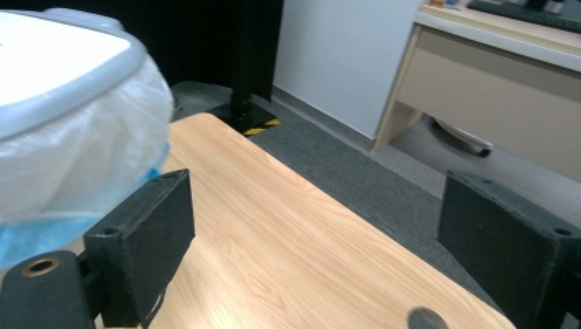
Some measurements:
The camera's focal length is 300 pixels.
closest to cam between the spot at (x=62, y=232) and the spot at (x=454, y=82)?
=> The spot at (x=62, y=232).
closest to cam between the spot at (x=417, y=161) and the spot at (x=329, y=263)?
=> The spot at (x=329, y=263).
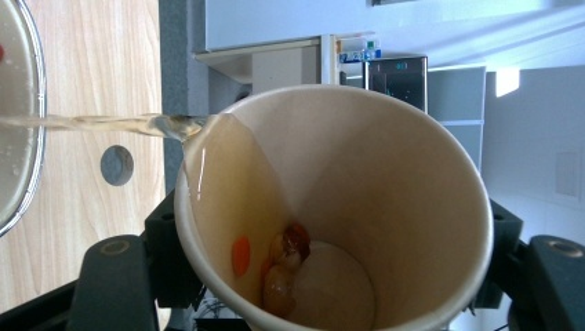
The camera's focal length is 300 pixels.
closest to cam between the spot at (x=65, y=213) and the spot at (x=578, y=97)?
=> The spot at (x=65, y=213).
closest to cam between the spot at (x=304, y=133) and the spot at (x=584, y=88)?
=> The spot at (x=304, y=133).
